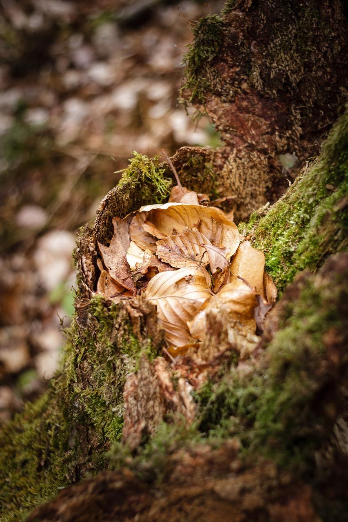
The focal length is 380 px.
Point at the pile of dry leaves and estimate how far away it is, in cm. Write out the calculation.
Position in the image: (188, 269)
Endpoints: (113, 222), (263, 318)
Size in pixels = sqrt((263 - 113)**2 + (318 - 222)**2) = 178 px
Physical size ~ 12.3 cm
Depth = focal length * physical size / size in pixels = 380 * 12.3 / 178 = 26.3 cm
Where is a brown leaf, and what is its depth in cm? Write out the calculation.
Position in the image: (193, 220)
Endpoints: (147, 215), (238, 234)
Size in pixels = sqrt((238 - 147)**2 + (234 - 215)**2) = 93 px
Physical size ~ 7.1 cm
Depth = focal length * physical size / size in pixels = 380 * 7.1 / 93 = 29.0 cm
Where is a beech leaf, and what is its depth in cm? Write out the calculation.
Position in the image: (118, 253)
Endpoints: (117, 217), (119, 284)
Size in pixels = sqrt((119 - 117)**2 + (284 - 217)**2) = 67 px
Physical size ~ 4.8 cm
Depth = focal length * physical size / size in pixels = 380 * 4.8 / 67 = 27.2 cm
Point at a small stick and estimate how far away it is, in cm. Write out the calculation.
Position in the image: (172, 169)
Endpoints: (162, 149), (182, 188)
Size in pixels = sqrt((182 - 162)**2 + (188 - 149)**2) = 44 px
Physical size ~ 3.7 cm
Depth = focal length * physical size / size in pixels = 380 * 3.7 / 44 = 32.0 cm
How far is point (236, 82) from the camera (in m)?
0.322
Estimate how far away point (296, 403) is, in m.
0.155
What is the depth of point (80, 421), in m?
0.259
